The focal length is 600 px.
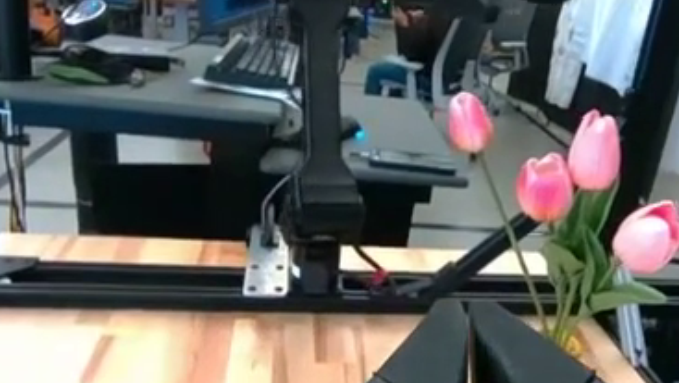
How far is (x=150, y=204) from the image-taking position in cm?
145.6

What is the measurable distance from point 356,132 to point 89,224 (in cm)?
72.4

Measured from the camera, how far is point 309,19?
653 mm

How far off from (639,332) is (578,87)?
411.6 centimetres

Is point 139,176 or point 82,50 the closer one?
point 82,50

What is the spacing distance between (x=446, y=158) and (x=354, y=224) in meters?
0.465

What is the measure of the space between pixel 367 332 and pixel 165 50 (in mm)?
828

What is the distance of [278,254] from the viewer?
794mm

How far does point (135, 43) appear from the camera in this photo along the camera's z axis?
1.288 m

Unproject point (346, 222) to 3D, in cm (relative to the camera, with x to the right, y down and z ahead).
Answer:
(1.0, 3.5, 66.2)

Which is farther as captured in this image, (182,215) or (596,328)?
(182,215)

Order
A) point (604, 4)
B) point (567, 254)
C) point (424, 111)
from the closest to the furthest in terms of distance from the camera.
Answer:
point (567, 254)
point (424, 111)
point (604, 4)

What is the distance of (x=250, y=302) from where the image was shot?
0.700 meters

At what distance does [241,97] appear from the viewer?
1.056 m

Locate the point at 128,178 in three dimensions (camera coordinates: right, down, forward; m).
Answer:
(-0.482, -0.028, 1.462)

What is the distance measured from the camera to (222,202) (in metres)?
1.062

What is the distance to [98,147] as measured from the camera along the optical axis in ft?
4.821

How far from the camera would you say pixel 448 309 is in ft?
0.321

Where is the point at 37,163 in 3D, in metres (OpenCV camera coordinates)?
(-1.596, -0.142, 3.426)

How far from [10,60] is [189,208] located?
531 mm

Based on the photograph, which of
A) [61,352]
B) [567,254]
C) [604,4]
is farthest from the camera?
[604,4]

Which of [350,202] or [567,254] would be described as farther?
[350,202]

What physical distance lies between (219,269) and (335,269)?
14.8 cm
